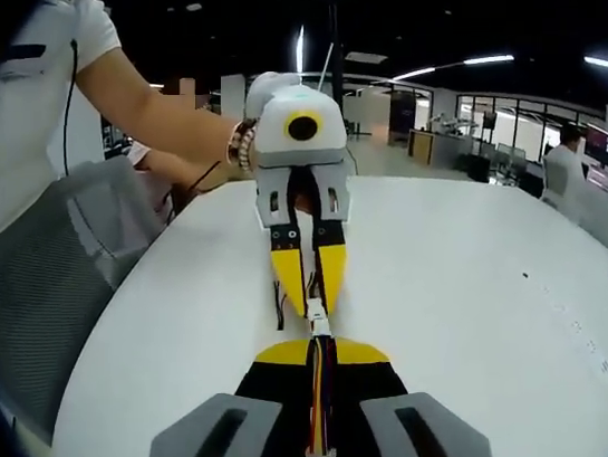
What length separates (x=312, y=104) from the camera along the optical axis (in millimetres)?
161

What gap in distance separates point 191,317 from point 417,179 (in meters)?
0.698

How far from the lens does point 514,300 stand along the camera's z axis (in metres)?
0.198

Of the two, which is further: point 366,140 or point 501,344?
point 366,140

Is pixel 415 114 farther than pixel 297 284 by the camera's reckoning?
Yes

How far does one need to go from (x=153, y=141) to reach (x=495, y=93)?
670.7 cm

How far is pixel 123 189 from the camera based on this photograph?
32.0cm

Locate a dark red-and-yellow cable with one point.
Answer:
(319, 394)

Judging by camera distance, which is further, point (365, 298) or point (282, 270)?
point (365, 298)

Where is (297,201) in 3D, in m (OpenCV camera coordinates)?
(-0.006, -0.026, 0.225)

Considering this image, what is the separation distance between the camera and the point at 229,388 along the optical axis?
14.8 cm

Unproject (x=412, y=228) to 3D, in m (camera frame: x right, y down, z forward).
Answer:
(0.185, -0.001, 0.374)

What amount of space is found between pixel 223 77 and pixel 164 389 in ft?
21.973

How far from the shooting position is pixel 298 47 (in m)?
3.940

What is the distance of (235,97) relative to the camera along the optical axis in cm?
528.2

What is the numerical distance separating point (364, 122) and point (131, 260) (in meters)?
5.886

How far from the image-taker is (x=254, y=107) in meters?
0.194

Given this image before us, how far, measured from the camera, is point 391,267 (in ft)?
0.927
